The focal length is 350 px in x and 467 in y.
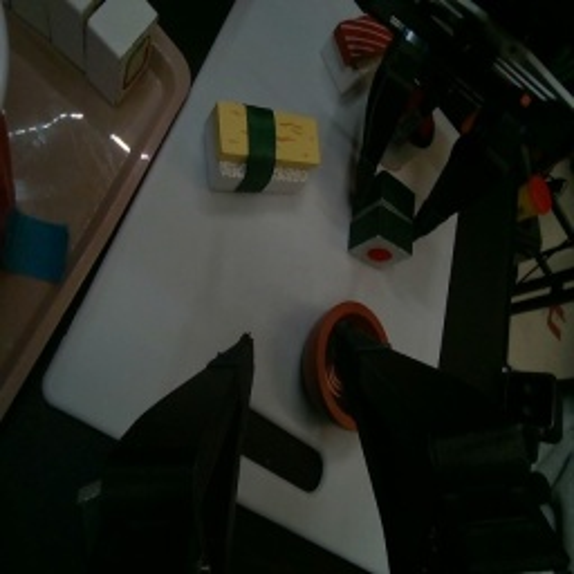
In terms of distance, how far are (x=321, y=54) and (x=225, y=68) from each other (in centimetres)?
9.7

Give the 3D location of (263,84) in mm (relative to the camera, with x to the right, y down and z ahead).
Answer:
(-20, -124, 280)

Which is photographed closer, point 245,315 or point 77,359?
point 77,359

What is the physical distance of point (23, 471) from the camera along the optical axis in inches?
6.93

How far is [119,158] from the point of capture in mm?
219

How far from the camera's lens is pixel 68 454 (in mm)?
185

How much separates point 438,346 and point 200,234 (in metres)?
0.233

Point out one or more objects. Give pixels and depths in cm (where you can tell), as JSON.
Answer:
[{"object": "yellow block", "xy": [265, 144], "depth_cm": 23.3}, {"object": "round red dish", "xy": [339, 368]}]

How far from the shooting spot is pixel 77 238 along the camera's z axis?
0.201 metres

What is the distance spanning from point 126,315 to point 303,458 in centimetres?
13.8

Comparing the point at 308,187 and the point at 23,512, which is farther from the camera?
the point at 308,187

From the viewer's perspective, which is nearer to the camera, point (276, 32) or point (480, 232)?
point (276, 32)

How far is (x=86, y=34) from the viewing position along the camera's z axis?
0.195 metres

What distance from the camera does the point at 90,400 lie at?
0.193m

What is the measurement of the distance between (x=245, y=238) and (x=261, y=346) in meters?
0.059

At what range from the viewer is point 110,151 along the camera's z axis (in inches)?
8.55

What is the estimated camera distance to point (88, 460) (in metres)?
0.189

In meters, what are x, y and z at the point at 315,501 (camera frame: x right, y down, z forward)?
(0.019, 0.112, 0.246)
